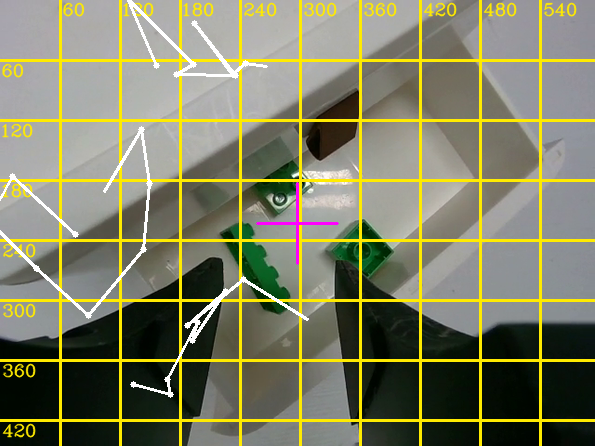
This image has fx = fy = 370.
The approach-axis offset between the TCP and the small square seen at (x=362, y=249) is 0.066 m.
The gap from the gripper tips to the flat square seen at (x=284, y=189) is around 0.106 m.
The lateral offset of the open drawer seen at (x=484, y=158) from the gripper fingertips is 0.147 m to the right.
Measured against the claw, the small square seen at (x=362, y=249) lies right.
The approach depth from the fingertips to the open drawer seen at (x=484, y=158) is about 0.126 m.
